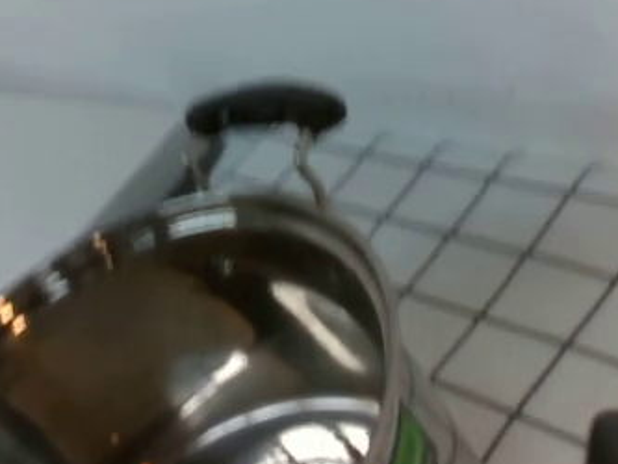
* **pixel [103, 99] distance from lens:** 916mm
* **distance between pixel [242, 325] and pixel [531, 117]:** 195mm
* **farther from lens, pixel [86, 266] or pixel [130, 184]:** Pixel [130, 184]
* **pixel [489, 208] farther than pixel [281, 344] by:** 98mm
* **depth of pixel [242, 325]:** 500mm
